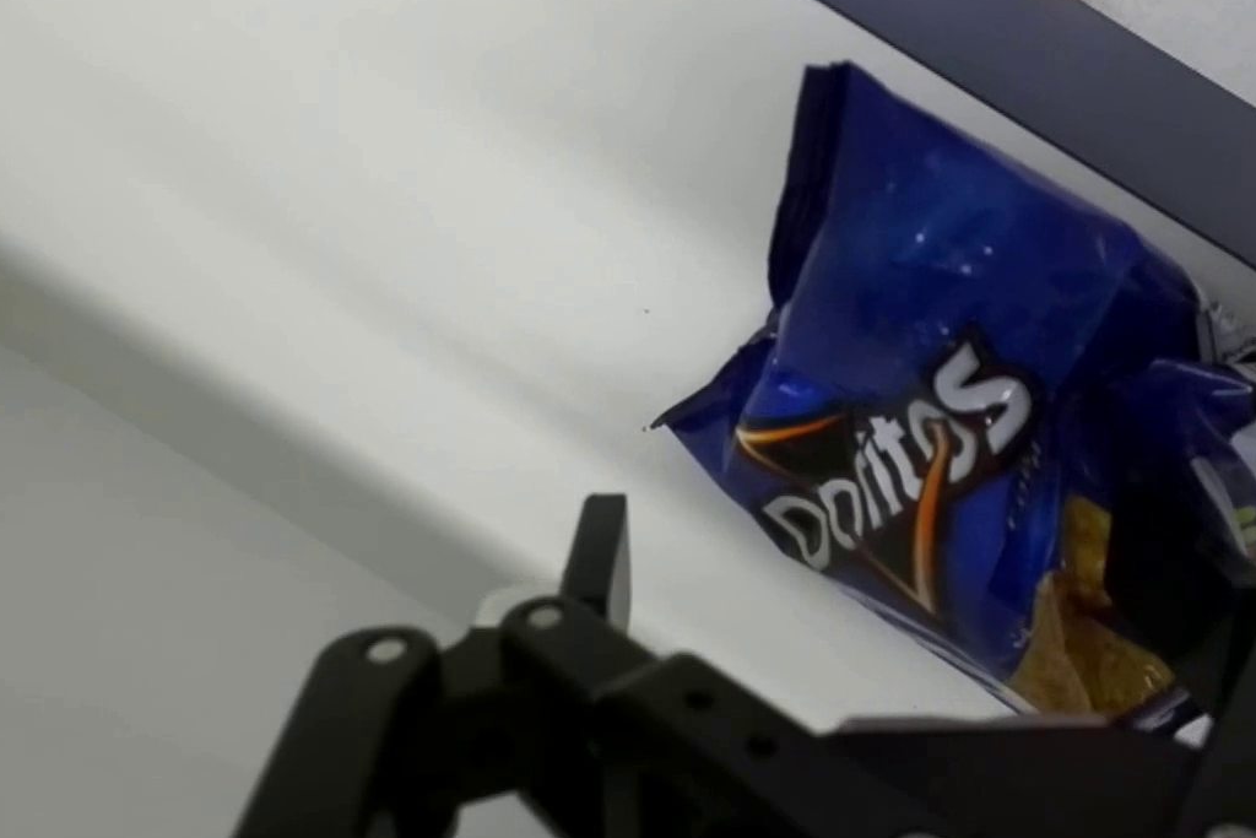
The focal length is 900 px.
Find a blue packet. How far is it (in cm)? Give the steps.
Pixel: (994, 367)
Edge pixels: (859, 599), (1115, 220)
Span in pixels = sqrt((1115 - 859)^2 + (599 - 220)^2) = 457 px
True span: about 8.7 cm
Distance from the camera = focal length * true span / span in pixels = 900 * 8.7 / 457 = 17.1 cm
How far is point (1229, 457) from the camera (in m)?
0.15
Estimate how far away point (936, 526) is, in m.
0.17
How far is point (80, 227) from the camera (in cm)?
32.5
